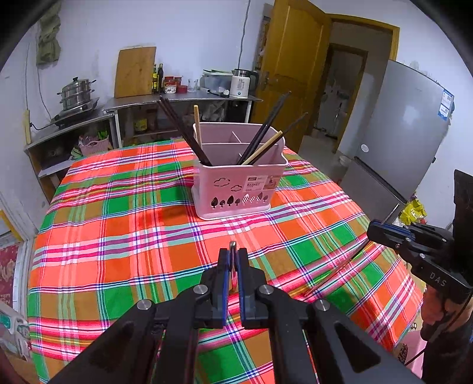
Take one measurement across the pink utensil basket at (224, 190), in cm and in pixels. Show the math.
Physical span: about 17.0 cm
Opposite edges: (237, 215), (242, 123)
Span in the image = sqrt((242 - 237)^2 + (215 - 123)^2) = 92 px
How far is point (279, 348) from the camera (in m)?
0.05
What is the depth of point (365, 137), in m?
0.89
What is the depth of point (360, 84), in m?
1.81
